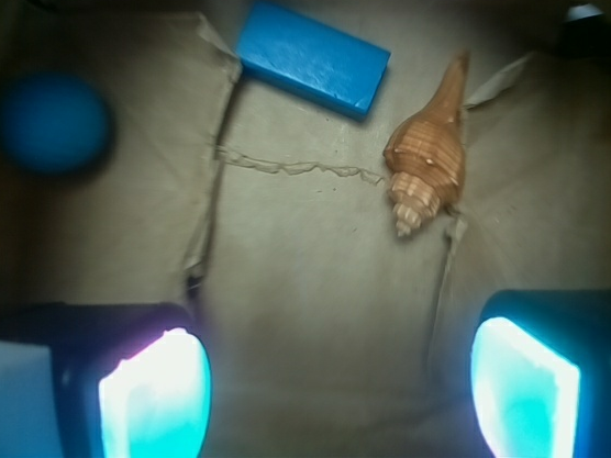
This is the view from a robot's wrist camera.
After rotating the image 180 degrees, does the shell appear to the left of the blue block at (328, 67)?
yes
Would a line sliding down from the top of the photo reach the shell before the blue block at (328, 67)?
no
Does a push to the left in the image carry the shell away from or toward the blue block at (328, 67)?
toward
